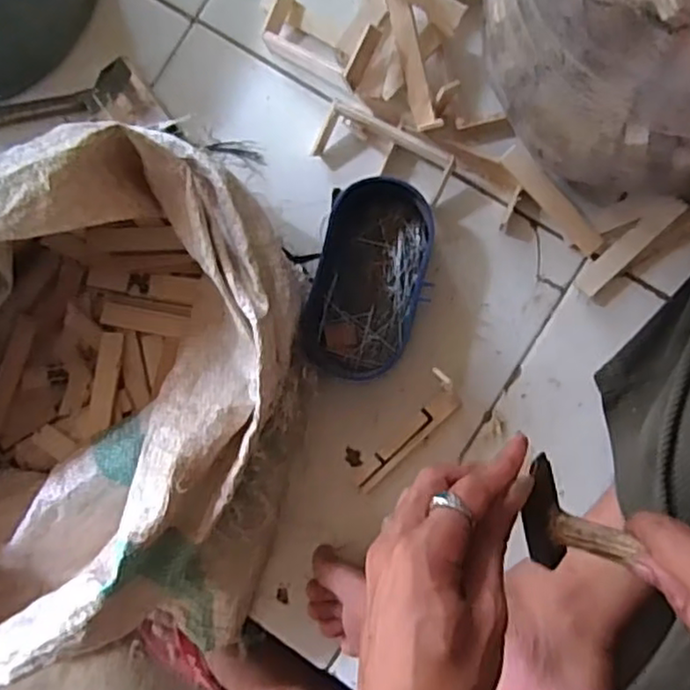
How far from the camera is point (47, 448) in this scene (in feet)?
1.850

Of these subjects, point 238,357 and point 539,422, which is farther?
point 539,422

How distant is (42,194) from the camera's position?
1.331 feet

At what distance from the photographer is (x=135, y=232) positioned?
1.862 ft

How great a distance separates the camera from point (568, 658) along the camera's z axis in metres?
0.466

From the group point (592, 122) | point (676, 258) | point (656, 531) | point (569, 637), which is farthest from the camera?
point (676, 258)

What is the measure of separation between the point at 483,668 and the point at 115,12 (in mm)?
585

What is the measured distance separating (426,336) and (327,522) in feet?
0.562

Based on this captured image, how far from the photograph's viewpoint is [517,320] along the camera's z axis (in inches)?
21.42

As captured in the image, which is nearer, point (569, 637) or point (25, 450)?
point (569, 637)

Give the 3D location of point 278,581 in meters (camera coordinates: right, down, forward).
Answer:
(-0.053, 0.192, 0.564)

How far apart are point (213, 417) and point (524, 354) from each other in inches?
9.98

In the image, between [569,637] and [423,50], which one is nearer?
[569,637]

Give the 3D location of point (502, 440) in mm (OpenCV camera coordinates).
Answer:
(127, 76, 538)

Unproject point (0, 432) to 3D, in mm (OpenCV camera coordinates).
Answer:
(-291, 73, 591)

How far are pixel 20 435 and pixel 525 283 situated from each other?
44.4cm

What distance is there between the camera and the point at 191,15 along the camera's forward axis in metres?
0.591

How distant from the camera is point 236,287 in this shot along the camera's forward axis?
1.432ft

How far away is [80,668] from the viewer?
712 millimetres

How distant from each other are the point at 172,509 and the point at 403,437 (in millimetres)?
191

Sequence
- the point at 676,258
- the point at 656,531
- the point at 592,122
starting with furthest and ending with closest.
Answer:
the point at 676,258, the point at 592,122, the point at 656,531

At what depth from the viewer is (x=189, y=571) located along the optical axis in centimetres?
54.5

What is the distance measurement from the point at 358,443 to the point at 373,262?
0.149 metres
